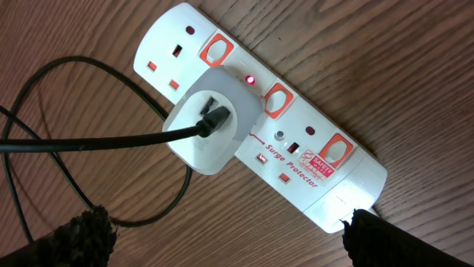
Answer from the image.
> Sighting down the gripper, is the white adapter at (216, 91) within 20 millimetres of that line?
No.
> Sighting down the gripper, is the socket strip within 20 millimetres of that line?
No.
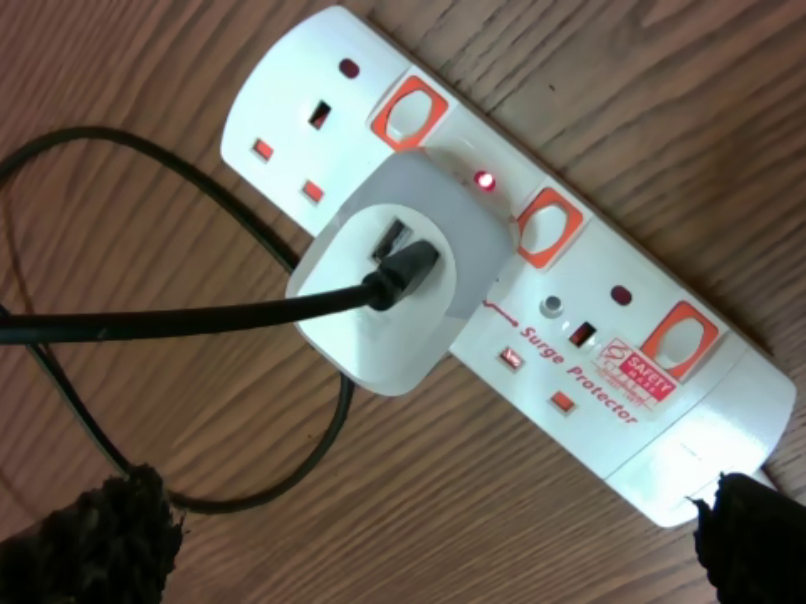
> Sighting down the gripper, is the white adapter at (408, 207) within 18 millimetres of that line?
No.
